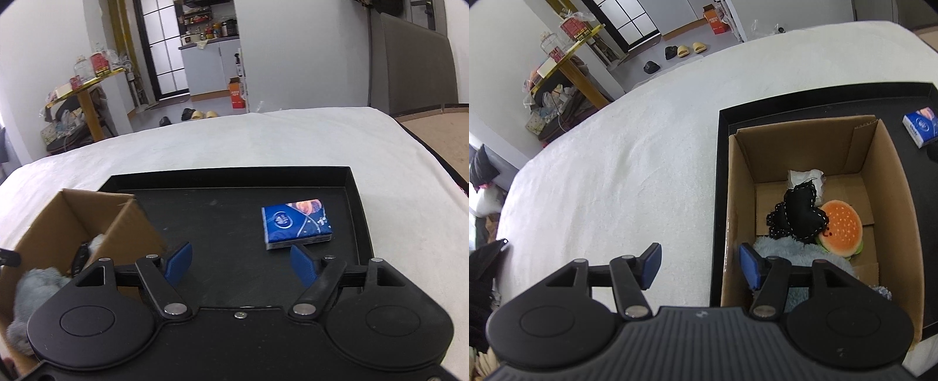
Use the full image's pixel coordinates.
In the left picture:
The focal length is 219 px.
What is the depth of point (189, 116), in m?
1.938
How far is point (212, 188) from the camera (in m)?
0.318
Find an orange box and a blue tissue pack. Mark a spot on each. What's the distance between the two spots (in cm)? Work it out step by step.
Orange box: pixel (236, 95), depth ≈ 191.5 cm
Blue tissue pack: pixel (298, 224), depth ≈ 21.9 cm
Gap across the image ≈ 95.7 cm
Depth gap = 191.5 - 21.9 = 169.6 cm
Total distance = √(gap across the image² + depth gap²) = √(95.7² + 169.6²) = 194.7 cm
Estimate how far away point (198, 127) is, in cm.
56.5
